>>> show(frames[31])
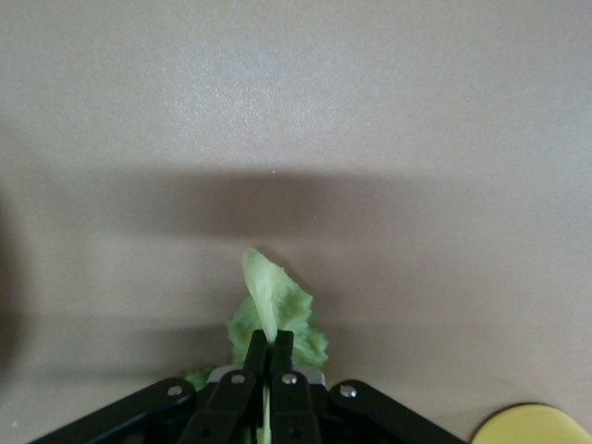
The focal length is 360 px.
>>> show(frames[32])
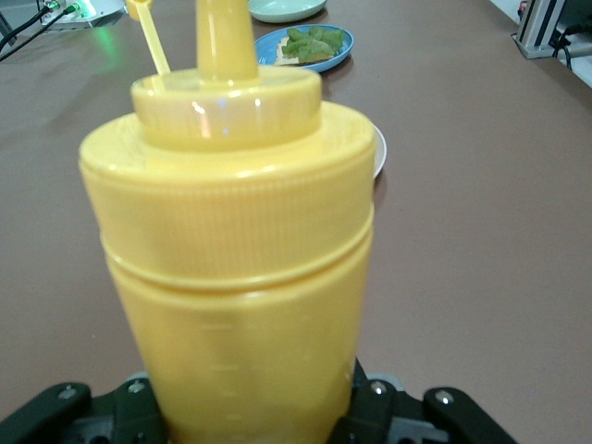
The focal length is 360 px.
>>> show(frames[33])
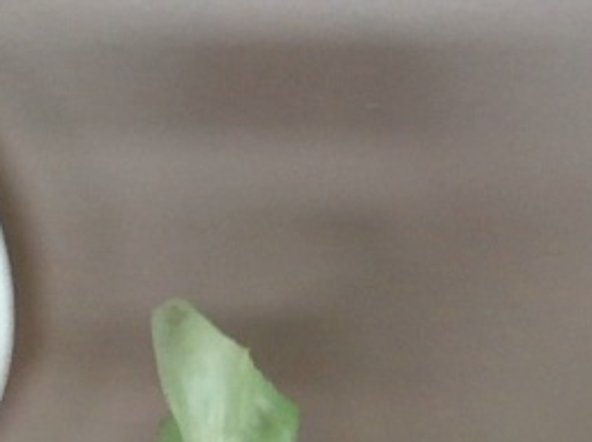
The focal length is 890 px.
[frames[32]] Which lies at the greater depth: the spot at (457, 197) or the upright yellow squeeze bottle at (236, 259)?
spot at (457, 197)
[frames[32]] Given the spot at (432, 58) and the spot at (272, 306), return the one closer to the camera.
spot at (272, 306)
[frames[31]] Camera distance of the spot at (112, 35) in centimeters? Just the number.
14.7
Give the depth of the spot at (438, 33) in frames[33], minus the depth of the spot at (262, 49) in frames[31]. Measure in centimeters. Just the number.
12.3
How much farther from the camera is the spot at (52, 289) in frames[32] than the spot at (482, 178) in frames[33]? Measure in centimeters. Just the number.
8.8
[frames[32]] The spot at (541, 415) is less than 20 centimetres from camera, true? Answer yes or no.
no
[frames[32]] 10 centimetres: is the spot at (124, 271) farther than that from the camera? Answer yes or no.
no
